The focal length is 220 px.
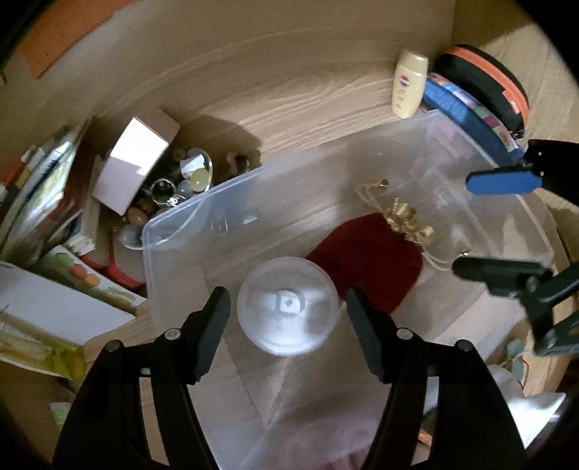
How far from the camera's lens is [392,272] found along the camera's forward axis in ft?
0.486

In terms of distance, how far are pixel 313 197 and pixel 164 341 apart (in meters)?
0.151

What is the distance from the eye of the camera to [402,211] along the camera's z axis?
0.150 meters

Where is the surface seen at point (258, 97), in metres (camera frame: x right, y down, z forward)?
(-0.031, -0.140, 0.194)

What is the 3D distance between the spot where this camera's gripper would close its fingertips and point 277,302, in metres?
0.011

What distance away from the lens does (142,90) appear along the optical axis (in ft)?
0.424

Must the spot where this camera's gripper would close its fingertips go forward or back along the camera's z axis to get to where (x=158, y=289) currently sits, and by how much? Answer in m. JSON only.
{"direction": "back", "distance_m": 0.020}

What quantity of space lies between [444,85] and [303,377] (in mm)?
359

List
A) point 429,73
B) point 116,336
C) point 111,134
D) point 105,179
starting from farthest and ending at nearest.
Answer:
point 429,73
point 116,336
point 111,134
point 105,179

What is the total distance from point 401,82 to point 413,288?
9.80 inches

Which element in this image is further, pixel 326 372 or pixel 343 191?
pixel 343 191

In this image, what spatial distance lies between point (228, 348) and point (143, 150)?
0.157 m

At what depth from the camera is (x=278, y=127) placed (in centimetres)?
23.6

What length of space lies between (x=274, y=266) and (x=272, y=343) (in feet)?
0.164

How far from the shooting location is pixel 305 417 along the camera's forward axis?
0.122 m

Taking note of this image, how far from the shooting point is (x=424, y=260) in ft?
0.535

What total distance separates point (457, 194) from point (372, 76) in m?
0.186

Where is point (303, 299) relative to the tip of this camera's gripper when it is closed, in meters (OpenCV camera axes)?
(0.009, 0.005, 0.003)

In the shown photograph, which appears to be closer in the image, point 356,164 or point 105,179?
point 105,179

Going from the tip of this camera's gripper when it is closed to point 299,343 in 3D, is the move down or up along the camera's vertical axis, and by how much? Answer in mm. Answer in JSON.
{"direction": "down", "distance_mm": 32}

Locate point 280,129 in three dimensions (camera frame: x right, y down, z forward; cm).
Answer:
(-0.9, -12.2, 23.9)

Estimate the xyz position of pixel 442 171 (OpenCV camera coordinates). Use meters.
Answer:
(0.148, -0.061, 0.171)

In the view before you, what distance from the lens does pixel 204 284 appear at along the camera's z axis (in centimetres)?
17.8

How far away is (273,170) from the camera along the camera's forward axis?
13.4 cm

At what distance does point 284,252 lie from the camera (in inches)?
7.18

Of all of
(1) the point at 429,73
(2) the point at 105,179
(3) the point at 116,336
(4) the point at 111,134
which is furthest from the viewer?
(1) the point at 429,73

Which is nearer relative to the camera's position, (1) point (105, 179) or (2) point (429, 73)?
(1) point (105, 179)
